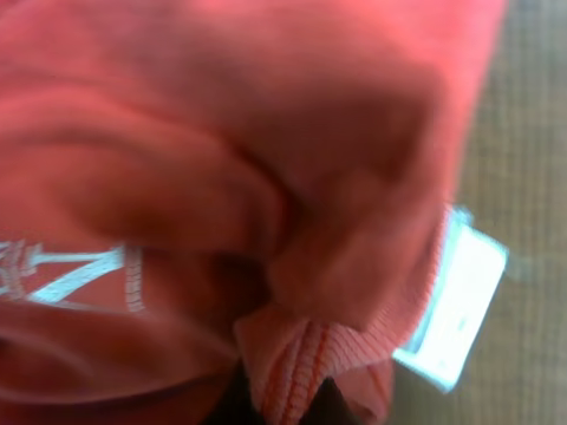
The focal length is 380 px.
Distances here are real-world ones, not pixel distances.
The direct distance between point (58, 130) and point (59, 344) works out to 6.1 cm.
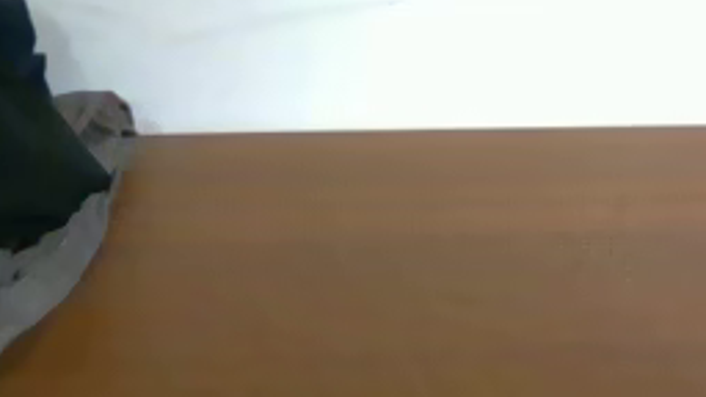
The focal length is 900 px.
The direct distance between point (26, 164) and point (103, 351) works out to 10.3 cm.
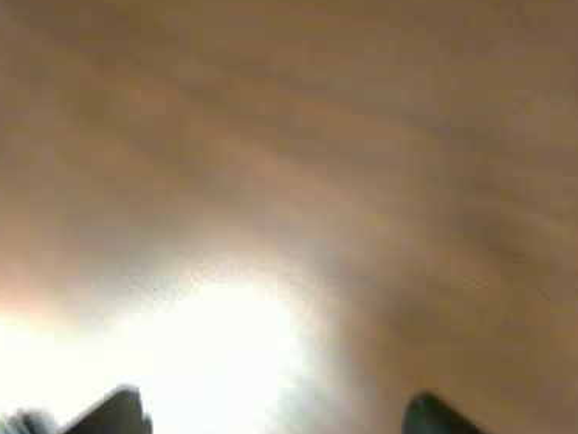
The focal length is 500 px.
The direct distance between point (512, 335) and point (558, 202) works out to 5.6 cm.
